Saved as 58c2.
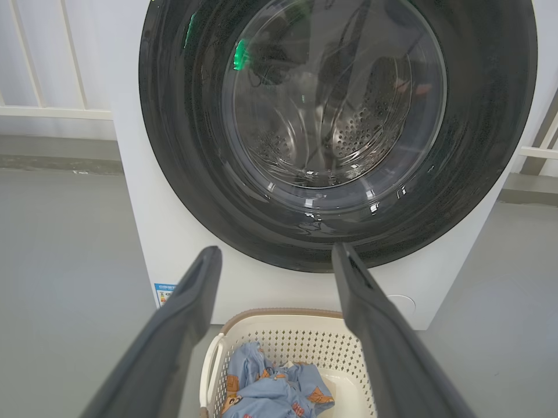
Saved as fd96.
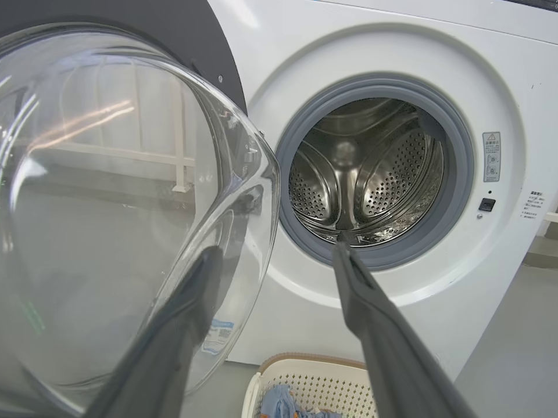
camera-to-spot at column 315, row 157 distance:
745 mm
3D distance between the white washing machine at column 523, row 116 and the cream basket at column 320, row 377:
535 mm
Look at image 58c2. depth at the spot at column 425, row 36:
309 mm
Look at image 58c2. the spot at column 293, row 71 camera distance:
372 mm
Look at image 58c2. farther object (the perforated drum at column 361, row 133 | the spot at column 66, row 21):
the spot at column 66, row 21
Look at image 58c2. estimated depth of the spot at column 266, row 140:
421 mm
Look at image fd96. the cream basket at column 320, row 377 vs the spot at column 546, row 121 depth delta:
159 mm
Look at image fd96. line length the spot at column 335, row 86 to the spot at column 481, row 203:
298 mm
